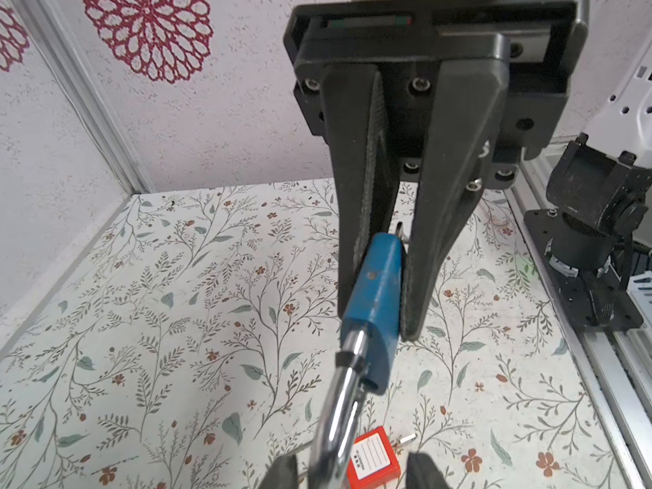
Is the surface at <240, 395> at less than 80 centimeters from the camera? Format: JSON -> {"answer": true}
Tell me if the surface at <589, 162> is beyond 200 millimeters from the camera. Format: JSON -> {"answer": true}
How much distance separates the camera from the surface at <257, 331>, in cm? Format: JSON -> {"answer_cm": 45.5}
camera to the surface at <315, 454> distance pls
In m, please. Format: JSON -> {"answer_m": 0.081}
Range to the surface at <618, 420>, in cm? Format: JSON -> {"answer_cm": 30.5}
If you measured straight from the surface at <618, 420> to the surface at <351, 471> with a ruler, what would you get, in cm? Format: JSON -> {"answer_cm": 25.2}
